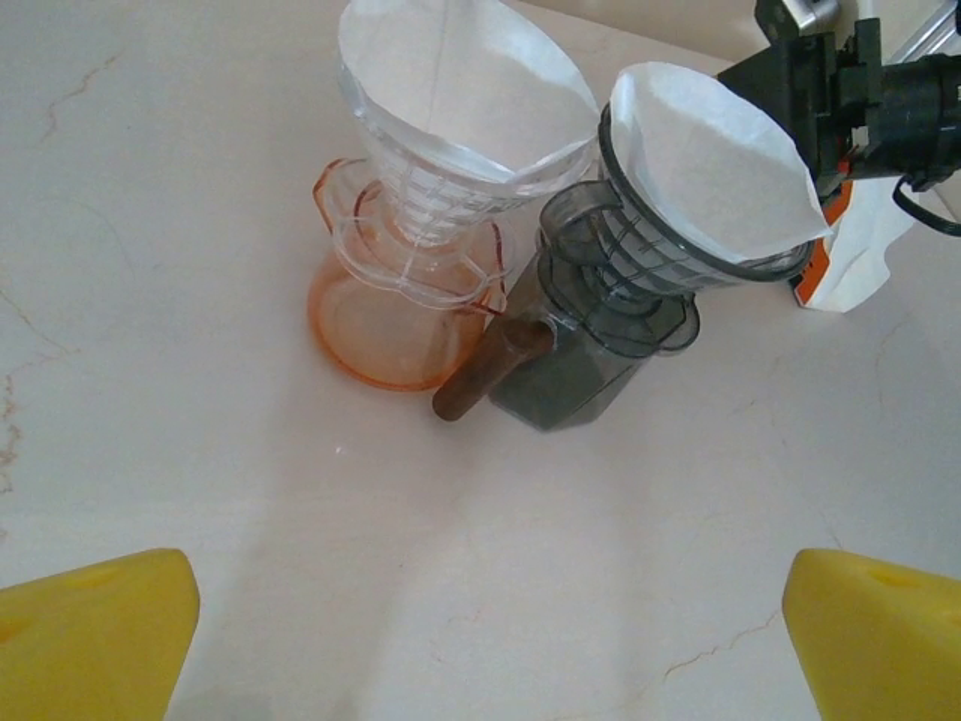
1. From the wrist camera's view, which side of the paper filter located at (706, 165) faces toward the gripper: right or left?
left
2. Which way, right or left, is the wrong direction to pan the camera to centre the paper filter located at (706, 165)?
left
3. Scanning the camera image from right to left, does the grey dripper located at (631, 316) show up later than the gripper?
no
